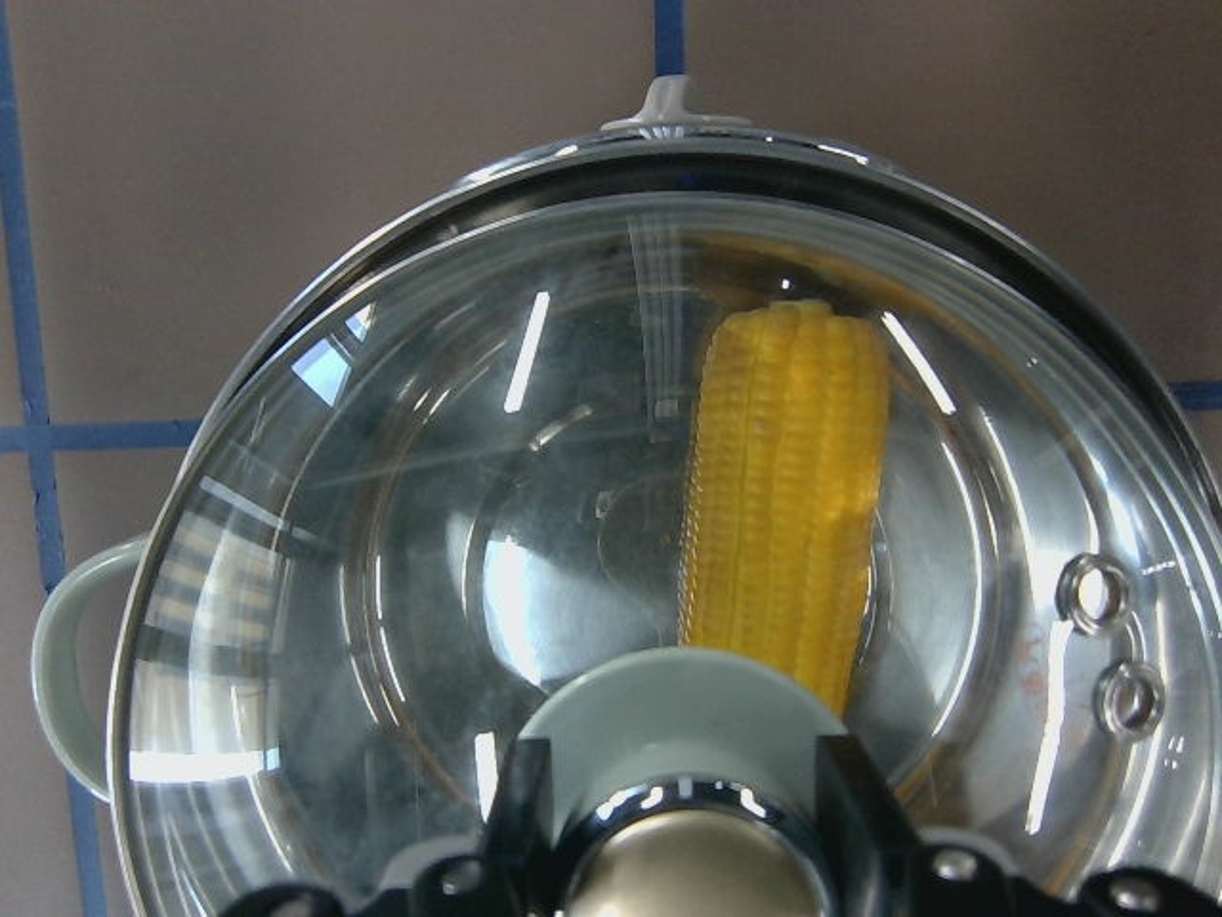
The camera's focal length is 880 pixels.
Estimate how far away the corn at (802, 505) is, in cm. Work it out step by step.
Actual size ~ 5.0 cm
Endpoints: (688, 492), (872, 513)
Size in pixels = sqrt((872 - 688)**2 + (513 - 492)**2) = 185 px
Distance from the camera = focal length * actual size / size in pixels = 880 * 5.0 / 185 = 23.8 cm
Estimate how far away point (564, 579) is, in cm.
29.1
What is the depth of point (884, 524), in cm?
25.5
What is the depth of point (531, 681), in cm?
29.1
